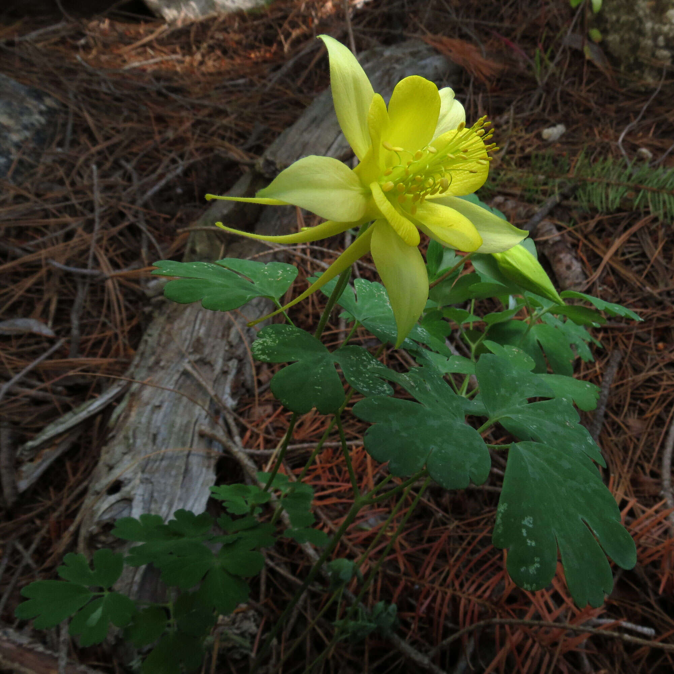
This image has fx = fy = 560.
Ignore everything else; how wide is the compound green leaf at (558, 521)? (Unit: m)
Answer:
roughly 0.026 meters
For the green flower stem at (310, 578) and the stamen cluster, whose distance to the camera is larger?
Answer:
the green flower stem
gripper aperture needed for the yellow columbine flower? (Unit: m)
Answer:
roughly 0.067 meters
